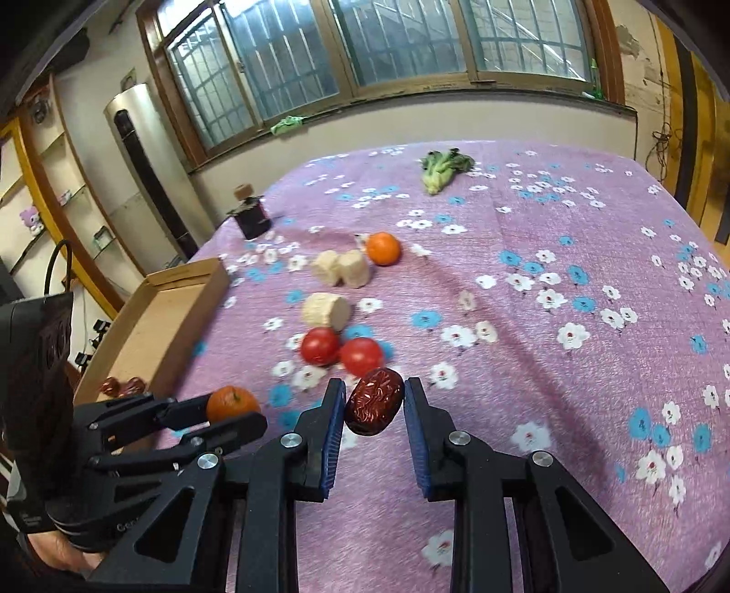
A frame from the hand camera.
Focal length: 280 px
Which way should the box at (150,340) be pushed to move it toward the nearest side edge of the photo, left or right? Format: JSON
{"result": "left"}

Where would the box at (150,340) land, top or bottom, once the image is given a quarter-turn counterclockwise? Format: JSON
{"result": "bottom"}

